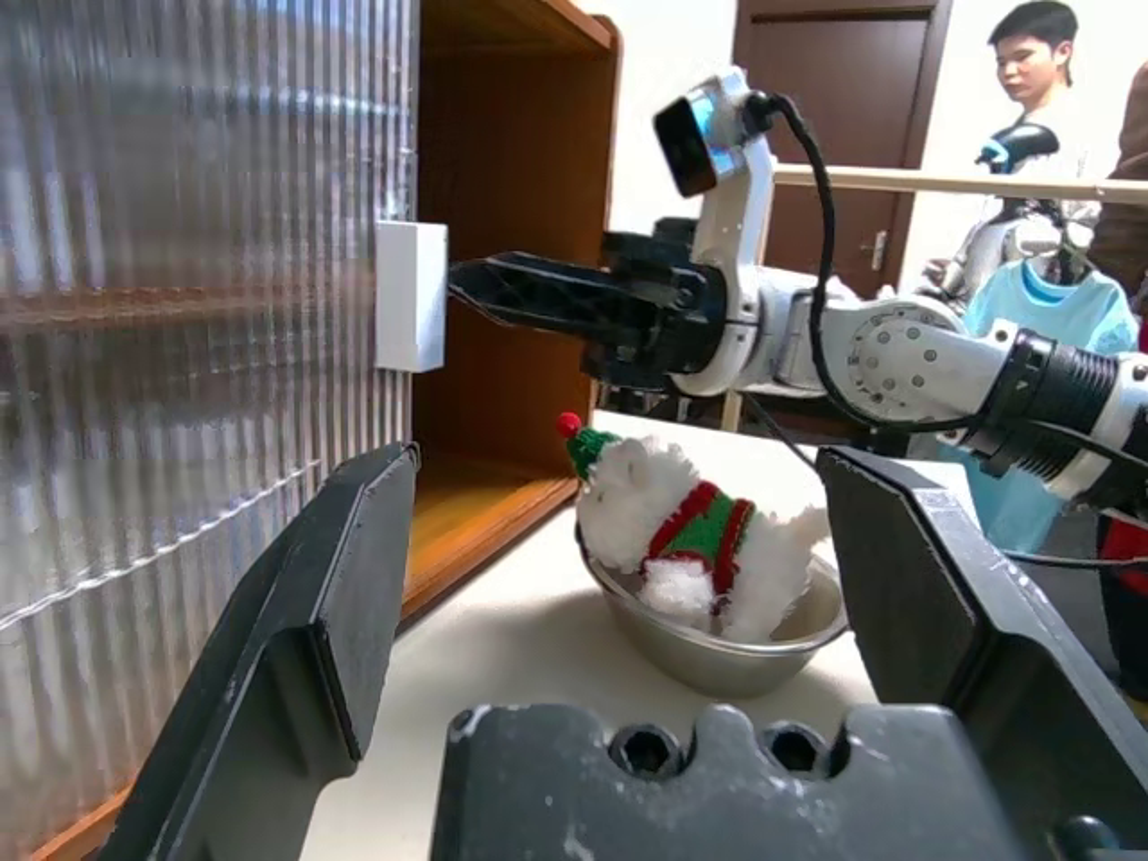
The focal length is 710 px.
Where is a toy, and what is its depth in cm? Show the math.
Position in the image: (720, 565)
Endpoints: (583, 491), (804, 589)
Apparent span = sqrt((804 - 583)**2 + (589 - 491)**2) = 242 px
Physical span ~ 11.4 cm
Distance = focal length * physical span / apparent span = 710 * 11.4 / 242 = 33.4 cm
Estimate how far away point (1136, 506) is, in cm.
31.7
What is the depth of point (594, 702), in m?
0.298
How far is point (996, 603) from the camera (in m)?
0.070
